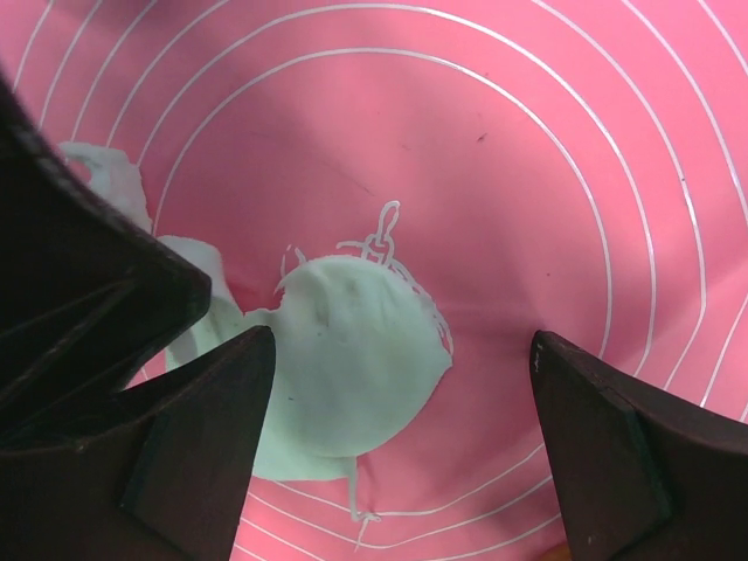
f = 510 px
(1) Do you know how far the fingertips are from the dumpling wrapper at (353, 374)? (in centimeters) Number only.
Solution: 2.1
